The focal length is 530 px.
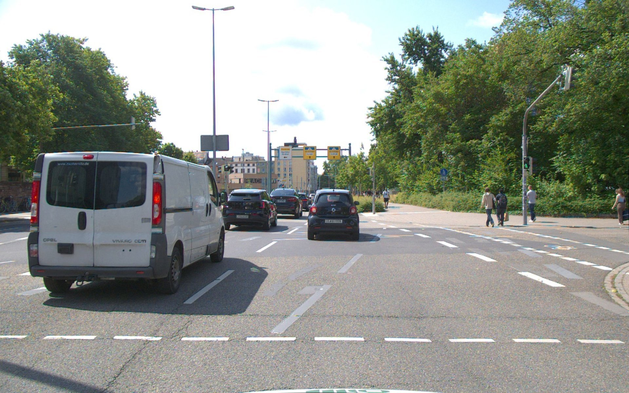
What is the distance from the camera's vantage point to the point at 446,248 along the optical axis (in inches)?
555

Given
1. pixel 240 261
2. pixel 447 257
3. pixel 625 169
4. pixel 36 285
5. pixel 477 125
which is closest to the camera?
pixel 36 285

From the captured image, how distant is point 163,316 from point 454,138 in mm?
33854

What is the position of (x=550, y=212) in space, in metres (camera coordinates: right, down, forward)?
(13.17, 1.05, 30.13)

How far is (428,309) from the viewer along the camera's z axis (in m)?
6.91

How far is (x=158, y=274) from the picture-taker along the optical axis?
6.81 m

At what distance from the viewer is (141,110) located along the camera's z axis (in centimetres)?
6458

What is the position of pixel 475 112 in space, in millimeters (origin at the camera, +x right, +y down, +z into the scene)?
(11417, -5655, 38817)

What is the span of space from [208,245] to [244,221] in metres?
9.92

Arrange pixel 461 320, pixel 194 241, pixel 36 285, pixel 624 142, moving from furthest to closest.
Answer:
pixel 624 142 > pixel 194 241 > pixel 36 285 > pixel 461 320

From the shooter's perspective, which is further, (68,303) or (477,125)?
(477,125)

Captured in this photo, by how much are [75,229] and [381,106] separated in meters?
55.7

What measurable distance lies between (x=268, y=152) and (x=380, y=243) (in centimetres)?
5153

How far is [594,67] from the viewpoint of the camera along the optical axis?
88.5 ft

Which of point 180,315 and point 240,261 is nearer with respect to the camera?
point 180,315

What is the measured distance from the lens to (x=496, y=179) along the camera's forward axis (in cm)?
3276

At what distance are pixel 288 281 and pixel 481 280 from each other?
133 inches

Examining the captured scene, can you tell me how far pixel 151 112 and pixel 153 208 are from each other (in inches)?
2512

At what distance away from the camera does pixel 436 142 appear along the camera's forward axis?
44.2m

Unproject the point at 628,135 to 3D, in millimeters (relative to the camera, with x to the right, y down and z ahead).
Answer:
(18048, -3196, 30865)

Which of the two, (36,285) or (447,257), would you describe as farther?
(447,257)

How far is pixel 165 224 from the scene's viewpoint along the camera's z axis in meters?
7.10

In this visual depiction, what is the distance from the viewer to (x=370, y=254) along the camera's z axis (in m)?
13.0
